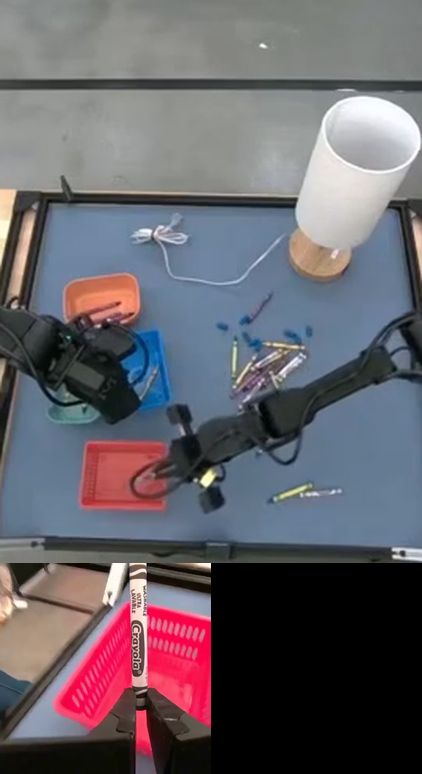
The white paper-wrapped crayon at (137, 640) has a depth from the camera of 97 millimetres.
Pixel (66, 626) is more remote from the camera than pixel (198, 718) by 1447 millimetres.
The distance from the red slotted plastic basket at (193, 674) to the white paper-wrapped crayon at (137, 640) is 143 millimetres.
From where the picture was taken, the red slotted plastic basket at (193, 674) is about 210 millimetres away.
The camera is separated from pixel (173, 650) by 226 millimetres.
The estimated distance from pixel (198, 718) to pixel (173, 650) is 93 millimetres.
